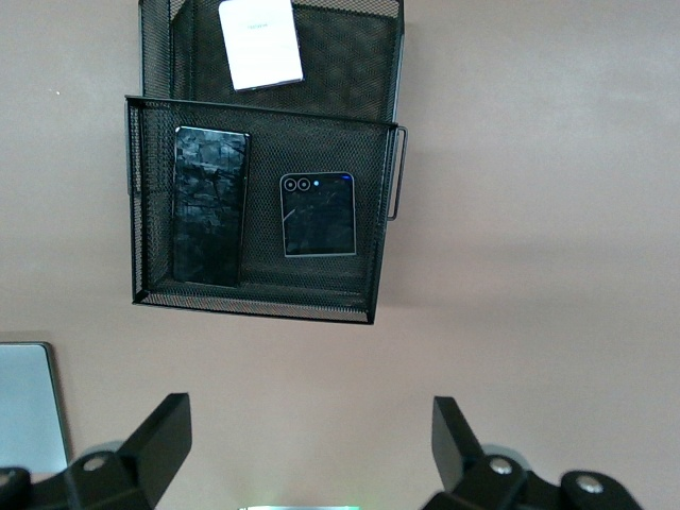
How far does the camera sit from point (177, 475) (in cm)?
64.1

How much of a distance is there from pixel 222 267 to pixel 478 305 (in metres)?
0.35

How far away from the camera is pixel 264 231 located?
0.42 m

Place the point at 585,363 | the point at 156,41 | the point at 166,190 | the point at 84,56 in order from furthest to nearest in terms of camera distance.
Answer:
the point at 585,363 > the point at 84,56 > the point at 166,190 > the point at 156,41

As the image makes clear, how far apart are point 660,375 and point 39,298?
2.962 ft

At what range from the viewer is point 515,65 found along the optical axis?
502mm

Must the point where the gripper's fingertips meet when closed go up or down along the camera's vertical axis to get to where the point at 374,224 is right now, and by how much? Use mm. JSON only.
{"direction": "up", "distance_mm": 93}

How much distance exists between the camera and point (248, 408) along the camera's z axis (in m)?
0.61

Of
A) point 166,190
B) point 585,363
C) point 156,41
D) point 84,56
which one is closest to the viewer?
point 156,41

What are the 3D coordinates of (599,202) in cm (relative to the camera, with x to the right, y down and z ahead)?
(34.3, -7.2, 54.3)

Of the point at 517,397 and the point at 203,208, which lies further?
the point at 517,397

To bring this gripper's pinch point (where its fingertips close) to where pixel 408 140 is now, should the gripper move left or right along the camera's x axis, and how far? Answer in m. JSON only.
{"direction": "right", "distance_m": 0.094}

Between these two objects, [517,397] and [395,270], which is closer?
[395,270]

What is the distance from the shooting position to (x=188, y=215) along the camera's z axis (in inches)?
16.10

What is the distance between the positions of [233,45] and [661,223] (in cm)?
59.3

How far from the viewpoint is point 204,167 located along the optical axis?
40.0 centimetres

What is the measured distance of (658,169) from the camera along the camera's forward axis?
1.751ft

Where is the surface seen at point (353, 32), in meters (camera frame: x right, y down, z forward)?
(0.013, -0.270, 0.491)

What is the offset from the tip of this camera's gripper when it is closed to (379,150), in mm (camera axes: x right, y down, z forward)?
(47, -163, 237)

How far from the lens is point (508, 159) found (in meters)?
0.53

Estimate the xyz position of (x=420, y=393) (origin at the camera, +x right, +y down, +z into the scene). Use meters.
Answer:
(0.115, 0.203, 0.608)

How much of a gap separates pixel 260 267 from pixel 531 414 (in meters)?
0.47

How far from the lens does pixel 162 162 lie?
0.43 metres

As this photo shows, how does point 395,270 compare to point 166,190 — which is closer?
point 166,190

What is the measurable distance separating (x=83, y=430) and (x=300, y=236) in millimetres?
501

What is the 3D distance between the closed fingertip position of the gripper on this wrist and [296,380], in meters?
0.46

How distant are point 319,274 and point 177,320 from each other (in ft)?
0.81
